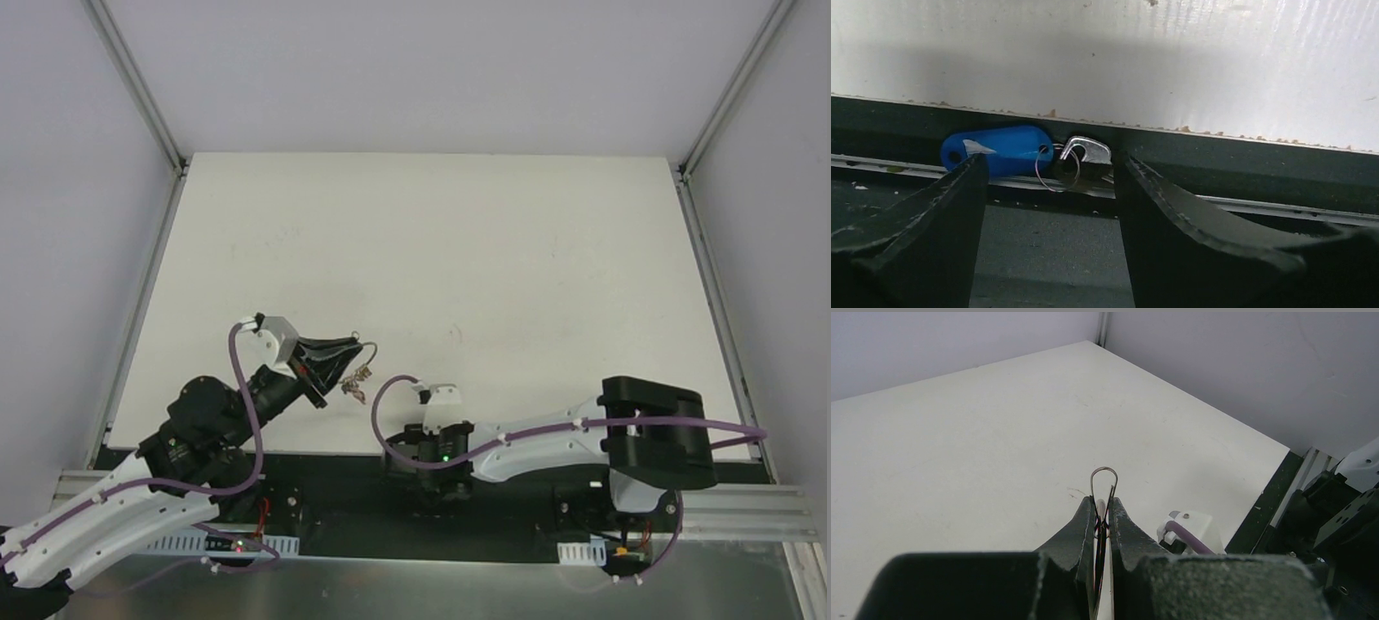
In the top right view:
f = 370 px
To line the gripper up with the blue-headed key at (999,147), it needs to move 2cm left.
